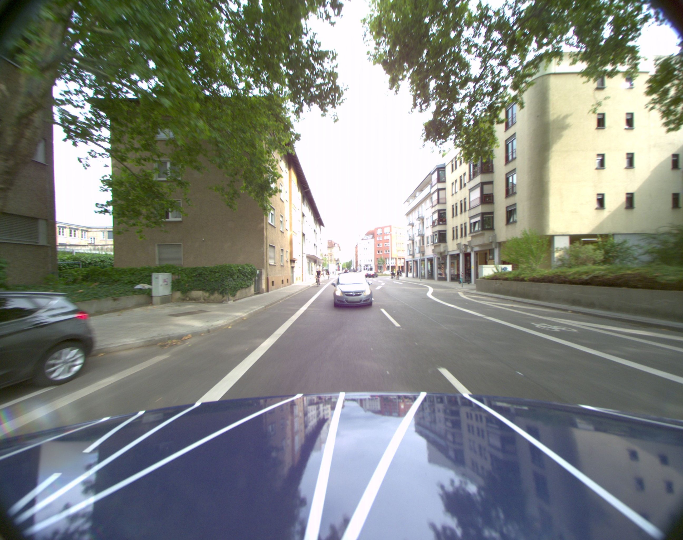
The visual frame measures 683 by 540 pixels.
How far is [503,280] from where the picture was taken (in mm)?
13845

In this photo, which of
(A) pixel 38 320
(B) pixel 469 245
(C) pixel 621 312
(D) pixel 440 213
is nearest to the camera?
(A) pixel 38 320

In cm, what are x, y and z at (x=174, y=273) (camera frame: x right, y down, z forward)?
(-772, 4, 1099)

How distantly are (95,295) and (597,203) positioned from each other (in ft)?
90.8

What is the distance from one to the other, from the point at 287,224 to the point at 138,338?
1831 centimetres

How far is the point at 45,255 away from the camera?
1109 centimetres

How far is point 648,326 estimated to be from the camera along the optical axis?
6.71 metres

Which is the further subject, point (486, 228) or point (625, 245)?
point (486, 228)

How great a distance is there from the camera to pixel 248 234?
16.2 metres

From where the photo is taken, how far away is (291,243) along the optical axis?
24.1 m

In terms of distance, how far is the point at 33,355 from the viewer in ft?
10.7

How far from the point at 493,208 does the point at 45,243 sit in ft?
93.6

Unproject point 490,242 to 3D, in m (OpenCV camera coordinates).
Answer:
(12.63, -2.57, 20.52)

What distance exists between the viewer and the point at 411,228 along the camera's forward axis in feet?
151

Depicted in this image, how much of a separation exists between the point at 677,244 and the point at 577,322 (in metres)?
4.43

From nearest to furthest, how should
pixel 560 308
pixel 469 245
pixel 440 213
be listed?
pixel 560 308 → pixel 469 245 → pixel 440 213

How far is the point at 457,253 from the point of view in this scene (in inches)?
1086

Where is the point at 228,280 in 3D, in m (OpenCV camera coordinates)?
(-5.36, 0.38, 11.25)

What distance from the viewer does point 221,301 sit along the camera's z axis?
36.2 feet

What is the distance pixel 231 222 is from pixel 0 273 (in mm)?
10337

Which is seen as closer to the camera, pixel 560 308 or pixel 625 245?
pixel 560 308

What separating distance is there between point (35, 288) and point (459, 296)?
20201mm

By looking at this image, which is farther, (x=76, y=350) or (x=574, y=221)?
(x=574, y=221)
